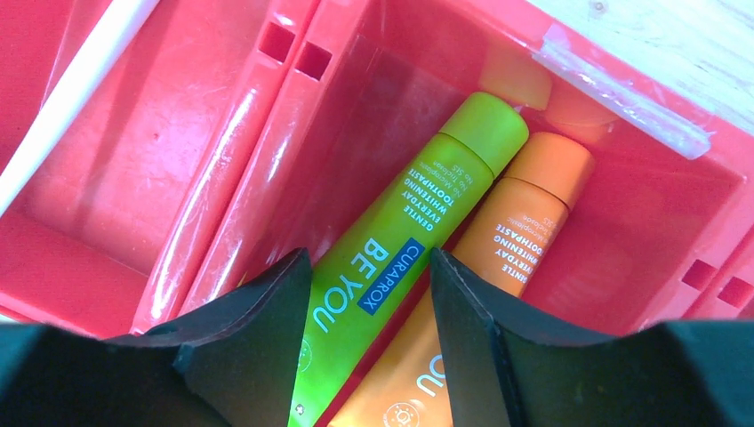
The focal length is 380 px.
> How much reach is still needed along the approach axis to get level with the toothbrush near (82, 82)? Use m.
0.041 m
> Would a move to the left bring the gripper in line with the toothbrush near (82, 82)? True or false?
true
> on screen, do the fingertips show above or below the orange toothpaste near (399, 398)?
above
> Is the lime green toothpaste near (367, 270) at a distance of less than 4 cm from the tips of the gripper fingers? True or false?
true
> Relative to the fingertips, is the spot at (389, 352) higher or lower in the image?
lower
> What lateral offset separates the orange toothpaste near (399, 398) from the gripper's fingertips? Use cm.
1.6 cm to the right
